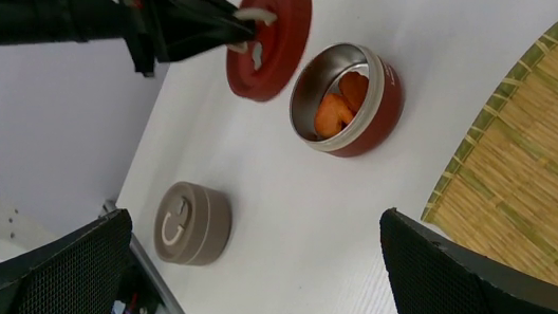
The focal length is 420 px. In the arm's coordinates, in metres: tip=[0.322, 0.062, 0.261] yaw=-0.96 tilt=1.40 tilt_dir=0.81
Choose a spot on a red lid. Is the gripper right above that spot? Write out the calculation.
Red lid: pixel (257, 77)
Going straight down, the gripper lands at: (507, 286)
Error right in the image ≈ -0.106 m
Error up in the image ≈ 0.167 m
Image right, in the arm's axes = (cos(yaw), sin(yaw)) = (cos(-0.96), sin(-0.96)) = (0.574, -0.819)
Image up, in the arm's axes = (-sin(yaw), cos(yaw)) = (0.819, 0.574)
Move = error right * image right + error up * image up = -0.106 * (0.574, -0.819) + 0.167 * (0.819, 0.574) = (0.076, 0.183) m
New position = tip + move = (0.322, 0.062) + (0.076, 0.183) = (0.398, 0.245) m
Length of the move = sqrt(0.076^2 + 0.183^2) = 0.198 m
Lined up (within 0.02 m)? 0.198 >= 0.02, so no
